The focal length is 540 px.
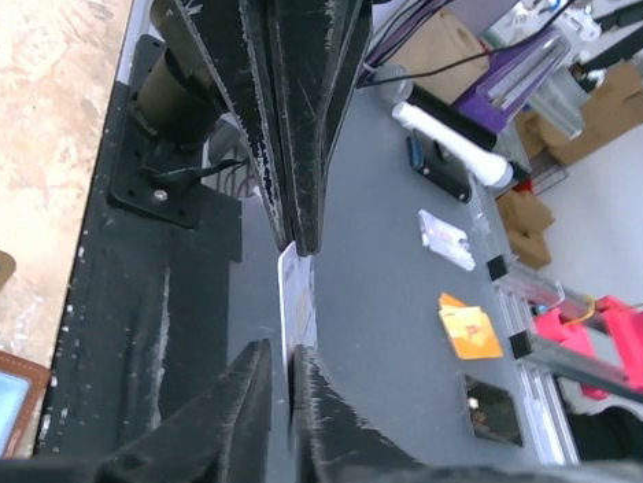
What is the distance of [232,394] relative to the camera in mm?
101

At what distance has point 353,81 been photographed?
17.1cm

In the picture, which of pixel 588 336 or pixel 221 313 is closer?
pixel 221 313

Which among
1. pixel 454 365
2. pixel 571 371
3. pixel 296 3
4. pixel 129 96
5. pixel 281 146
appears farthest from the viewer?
pixel 571 371

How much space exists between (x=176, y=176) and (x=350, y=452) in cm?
37.5

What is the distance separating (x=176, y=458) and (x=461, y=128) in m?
0.80

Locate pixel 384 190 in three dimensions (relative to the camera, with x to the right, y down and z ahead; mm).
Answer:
(75, -61, 643)

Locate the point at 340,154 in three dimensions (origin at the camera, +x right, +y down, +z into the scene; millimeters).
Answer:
(22, -99, 619)

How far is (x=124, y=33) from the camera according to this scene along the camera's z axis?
493 millimetres

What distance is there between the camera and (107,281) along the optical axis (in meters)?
0.35

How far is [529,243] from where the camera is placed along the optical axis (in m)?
2.69

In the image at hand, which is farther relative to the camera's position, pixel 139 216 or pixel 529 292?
pixel 529 292

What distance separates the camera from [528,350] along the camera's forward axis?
62.8 cm

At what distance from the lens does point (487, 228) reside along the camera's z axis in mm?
772

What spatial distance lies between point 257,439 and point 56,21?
471mm

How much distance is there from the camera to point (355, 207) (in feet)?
1.91

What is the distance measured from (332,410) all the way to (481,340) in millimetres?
540

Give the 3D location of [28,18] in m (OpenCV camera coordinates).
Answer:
(-0.234, -0.178, 0.426)

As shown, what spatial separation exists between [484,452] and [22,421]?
412 mm

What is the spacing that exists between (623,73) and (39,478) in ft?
9.85

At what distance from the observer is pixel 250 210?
47.0cm

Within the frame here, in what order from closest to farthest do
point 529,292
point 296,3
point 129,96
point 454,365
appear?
1. point 296,3
2. point 129,96
3. point 454,365
4. point 529,292
